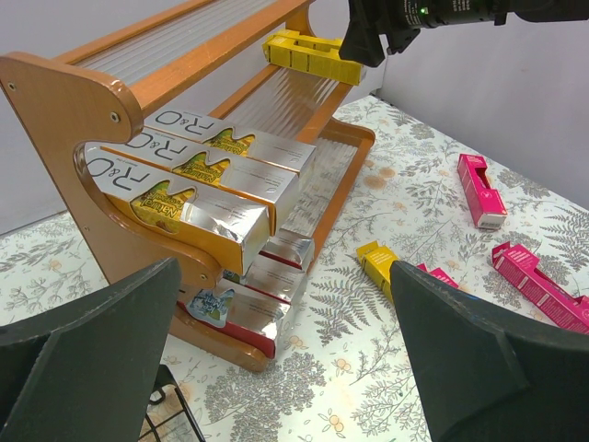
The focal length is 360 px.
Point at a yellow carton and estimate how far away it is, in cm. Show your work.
Location: (379, 261)
Opposite edges: (371, 278), (396, 256)
Size in pixels = √((396 - 371)² + (278 - 256)²) = 33 px
Actual size ≈ 4.5 cm
Distance from the camera = focal length × actual size / size in pixels = 360 × 4.5 / 33 = 49.1 cm
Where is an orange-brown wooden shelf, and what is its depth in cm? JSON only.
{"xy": [55, 101], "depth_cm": 22.6}
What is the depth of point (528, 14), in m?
0.320
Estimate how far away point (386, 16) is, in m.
0.408
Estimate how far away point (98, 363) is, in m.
0.087
